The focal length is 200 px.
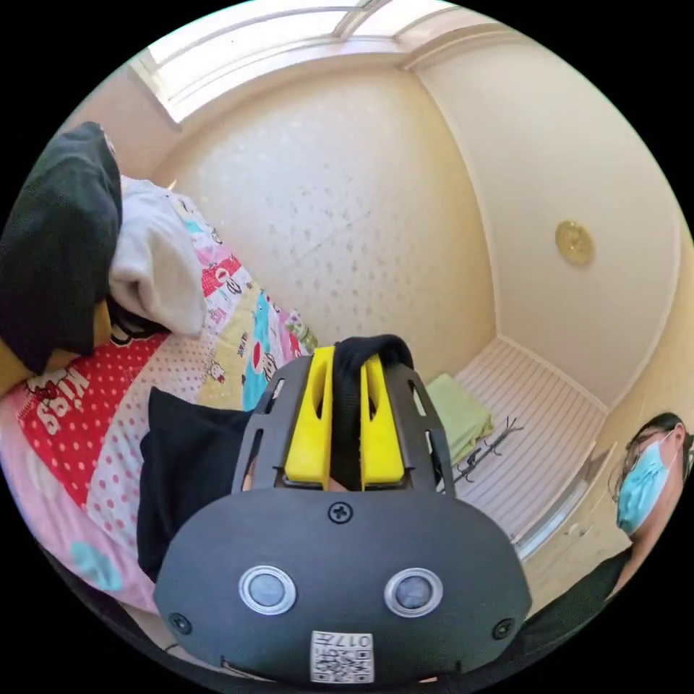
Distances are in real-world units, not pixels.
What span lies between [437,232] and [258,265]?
205.7cm

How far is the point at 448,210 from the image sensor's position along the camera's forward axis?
1.98 m

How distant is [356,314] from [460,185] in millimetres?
2229

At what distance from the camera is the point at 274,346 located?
1148 mm

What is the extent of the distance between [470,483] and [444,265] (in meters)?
3.02

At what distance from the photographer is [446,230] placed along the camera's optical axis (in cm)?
211.2

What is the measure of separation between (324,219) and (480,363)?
352.1 cm

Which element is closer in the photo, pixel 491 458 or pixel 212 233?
pixel 212 233

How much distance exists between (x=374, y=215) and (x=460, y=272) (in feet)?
4.87

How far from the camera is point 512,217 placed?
1.79m

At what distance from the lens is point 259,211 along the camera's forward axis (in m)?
1.41

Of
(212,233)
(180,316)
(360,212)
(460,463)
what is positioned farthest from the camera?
(460,463)

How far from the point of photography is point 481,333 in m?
3.28

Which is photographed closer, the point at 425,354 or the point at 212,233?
the point at 212,233

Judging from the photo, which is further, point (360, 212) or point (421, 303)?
point (421, 303)

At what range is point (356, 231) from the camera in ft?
5.95

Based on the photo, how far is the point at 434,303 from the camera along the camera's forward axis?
8.448 ft

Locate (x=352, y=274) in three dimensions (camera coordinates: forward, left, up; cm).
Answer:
(202.0, -0.3, 81.4)

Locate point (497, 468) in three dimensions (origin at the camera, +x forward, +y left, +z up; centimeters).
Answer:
(216.6, -207.1, -164.7)

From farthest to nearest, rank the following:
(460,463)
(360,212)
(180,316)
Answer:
(460,463) > (360,212) > (180,316)

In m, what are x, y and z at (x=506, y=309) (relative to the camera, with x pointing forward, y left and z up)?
(3.004, -2.787, 0.777)

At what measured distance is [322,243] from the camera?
176.0 centimetres

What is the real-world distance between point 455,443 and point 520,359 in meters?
2.14
